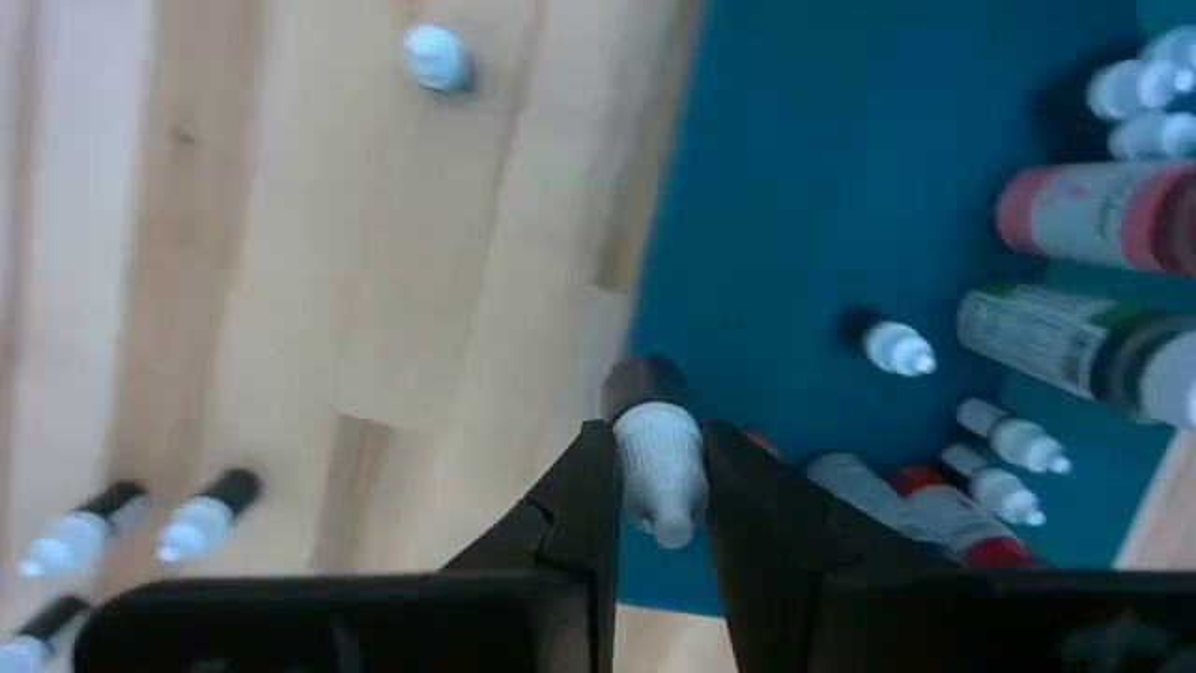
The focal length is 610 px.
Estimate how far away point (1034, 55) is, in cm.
22.9
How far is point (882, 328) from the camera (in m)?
0.22
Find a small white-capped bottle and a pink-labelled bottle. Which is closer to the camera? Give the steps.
Small white-capped bottle: pixel (998, 488), depth ≈ 23.7 cm
Pink-labelled bottle: pixel (1094, 214), depth ≈ 19.6 cm
Comparison: 19.6 < 23.7
Closer to the camera: pink-labelled bottle
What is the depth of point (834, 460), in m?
0.26
